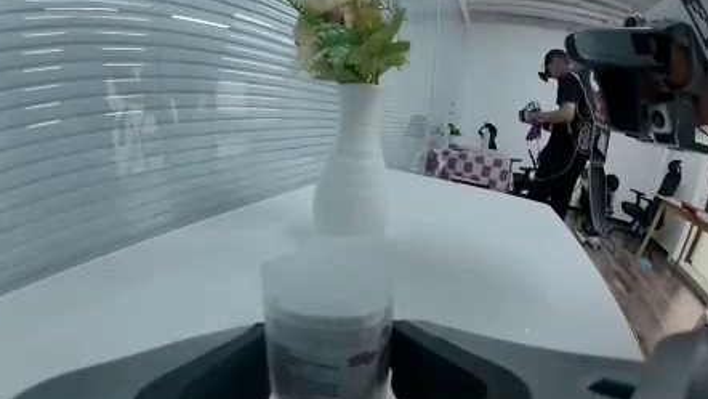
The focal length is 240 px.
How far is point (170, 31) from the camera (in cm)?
26.1
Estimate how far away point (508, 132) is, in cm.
293.6
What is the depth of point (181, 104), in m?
0.32
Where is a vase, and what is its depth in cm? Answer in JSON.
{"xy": [349, 205], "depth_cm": 27.7}
